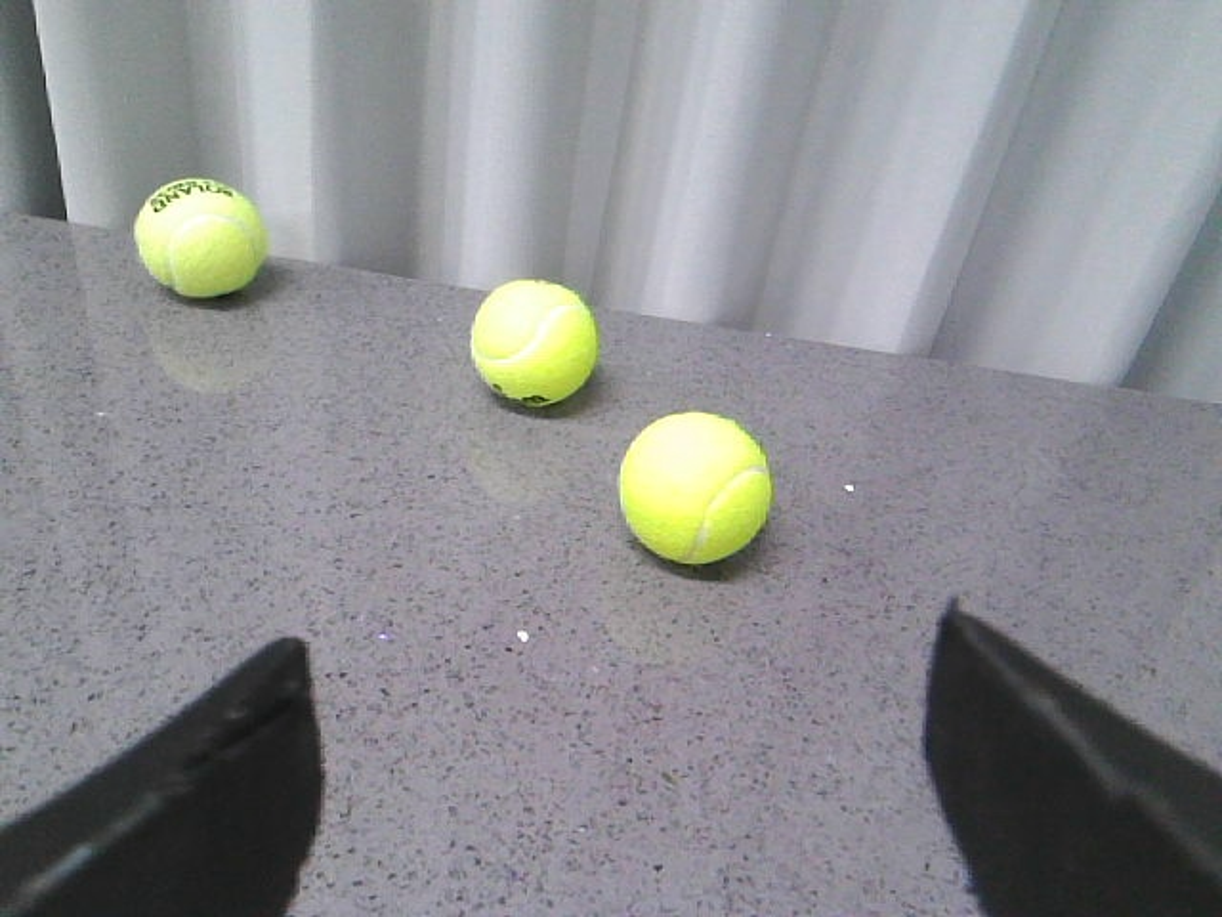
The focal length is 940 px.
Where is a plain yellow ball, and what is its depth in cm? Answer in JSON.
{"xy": [694, 472], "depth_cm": 39.0}
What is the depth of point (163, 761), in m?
0.085
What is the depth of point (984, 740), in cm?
9.9
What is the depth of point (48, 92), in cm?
58.1
